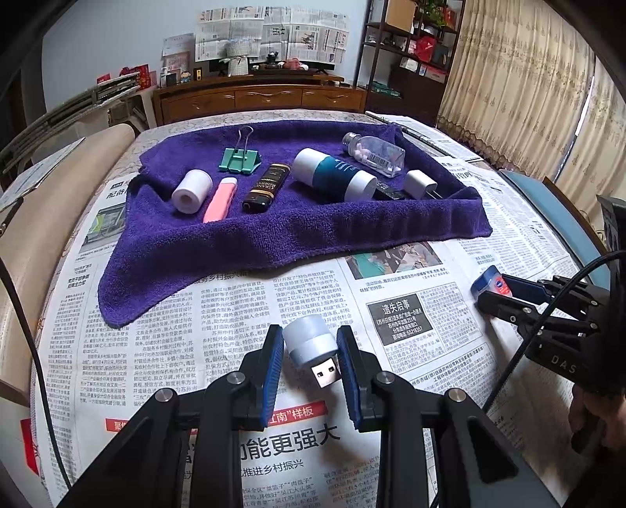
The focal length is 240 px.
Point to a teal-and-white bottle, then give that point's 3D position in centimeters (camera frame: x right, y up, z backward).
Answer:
[334,176], at (2.2, 8.3, -19.7)

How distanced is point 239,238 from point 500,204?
1.282ft

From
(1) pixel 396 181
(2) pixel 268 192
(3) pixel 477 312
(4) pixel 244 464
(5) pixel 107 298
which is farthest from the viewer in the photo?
(1) pixel 396 181

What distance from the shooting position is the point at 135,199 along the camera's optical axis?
0.15 m

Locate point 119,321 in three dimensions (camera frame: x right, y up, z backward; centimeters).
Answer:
(-12.9, -3.3, -12.3)

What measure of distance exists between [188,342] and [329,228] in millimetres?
118

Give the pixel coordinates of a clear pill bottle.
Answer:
(373, 153)

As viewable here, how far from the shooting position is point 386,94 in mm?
1839

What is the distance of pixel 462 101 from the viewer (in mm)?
1719

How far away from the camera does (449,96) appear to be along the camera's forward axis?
1.84m

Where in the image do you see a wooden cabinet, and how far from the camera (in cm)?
(258, 98), 156.1 cm

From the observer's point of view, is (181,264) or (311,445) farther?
(181,264)

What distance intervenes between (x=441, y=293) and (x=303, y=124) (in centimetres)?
27.4

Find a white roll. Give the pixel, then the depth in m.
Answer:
(192, 190), 0.173 m

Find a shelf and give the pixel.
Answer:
[410, 55]

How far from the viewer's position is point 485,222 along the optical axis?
0.24 metres

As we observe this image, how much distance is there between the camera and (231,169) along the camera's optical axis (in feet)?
0.78

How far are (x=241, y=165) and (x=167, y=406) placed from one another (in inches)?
9.42

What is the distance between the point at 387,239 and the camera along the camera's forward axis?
0.615 feet

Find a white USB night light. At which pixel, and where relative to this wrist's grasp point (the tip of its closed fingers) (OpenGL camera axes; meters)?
[311, 344], offset (0.001, 0.001, 0.023)

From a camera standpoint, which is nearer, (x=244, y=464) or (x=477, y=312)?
(x=244, y=464)

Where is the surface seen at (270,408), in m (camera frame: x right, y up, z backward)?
(-0.014, -0.050, -0.077)

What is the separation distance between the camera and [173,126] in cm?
37.9
